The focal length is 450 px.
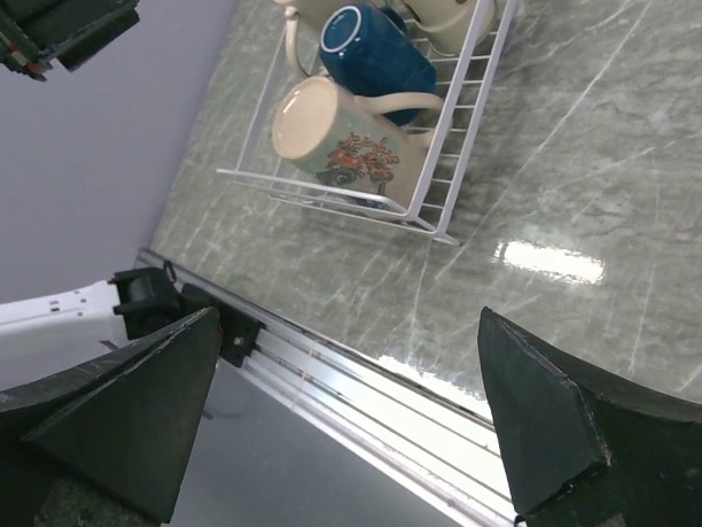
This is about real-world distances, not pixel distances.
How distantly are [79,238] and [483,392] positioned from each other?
2.351ft

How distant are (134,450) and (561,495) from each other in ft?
0.289

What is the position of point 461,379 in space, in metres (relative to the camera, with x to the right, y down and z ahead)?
(0.106, 0.111, 0.429)

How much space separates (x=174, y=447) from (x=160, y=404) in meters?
0.016

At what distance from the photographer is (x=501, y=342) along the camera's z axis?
0.122m

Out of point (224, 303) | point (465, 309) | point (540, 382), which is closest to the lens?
point (540, 382)

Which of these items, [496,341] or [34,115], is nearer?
[496,341]

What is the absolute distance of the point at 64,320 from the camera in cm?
51.9

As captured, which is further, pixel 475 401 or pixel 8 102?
pixel 8 102

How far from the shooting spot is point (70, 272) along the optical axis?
786mm

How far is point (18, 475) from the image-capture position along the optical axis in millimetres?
66

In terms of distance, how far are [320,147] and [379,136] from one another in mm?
56

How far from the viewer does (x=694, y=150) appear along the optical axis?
353 mm

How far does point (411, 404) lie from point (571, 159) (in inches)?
11.15

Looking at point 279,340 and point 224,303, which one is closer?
point 279,340

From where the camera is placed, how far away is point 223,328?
645 mm

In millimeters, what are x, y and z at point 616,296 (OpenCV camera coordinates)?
(220, 28, 364)

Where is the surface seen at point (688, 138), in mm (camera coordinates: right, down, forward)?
(276, -102, 358)

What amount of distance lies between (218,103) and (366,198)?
575 mm

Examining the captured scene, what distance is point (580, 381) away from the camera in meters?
0.085

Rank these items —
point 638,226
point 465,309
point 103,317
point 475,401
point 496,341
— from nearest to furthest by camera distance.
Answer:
1. point 496,341
2. point 638,226
3. point 475,401
4. point 465,309
5. point 103,317

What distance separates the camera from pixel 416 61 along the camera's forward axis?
426 millimetres

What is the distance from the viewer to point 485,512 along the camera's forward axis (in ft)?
1.268
